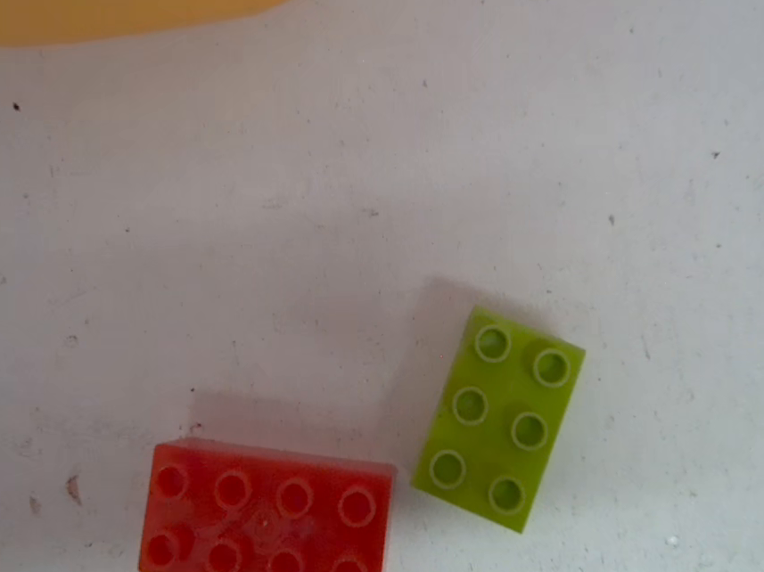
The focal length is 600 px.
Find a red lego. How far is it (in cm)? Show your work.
Pixel: (268, 522)
Edge pixels: (146, 503), (386, 537)
Size in pixels = √((386 - 146)² + (537 - 503)²) = 242 px
Actual size ≈ 6.3 cm
Depth = focal length · actual size / size in pixels = 600 · 6.3 / 242 = 15.6 cm
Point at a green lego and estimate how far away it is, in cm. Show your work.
Pixel: (500, 420)
Edge pixels: (466, 510), (530, 328)
Size in pixels = √((530 - 466)² + (510 - 328)²) = 193 px
Actual size ≈ 4.7 cm
Depth = focal length · actual size / size in pixels = 600 · 4.7 / 193 = 14.6 cm
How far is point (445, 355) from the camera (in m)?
0.177
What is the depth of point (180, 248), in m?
0.181
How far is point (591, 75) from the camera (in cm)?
18.1
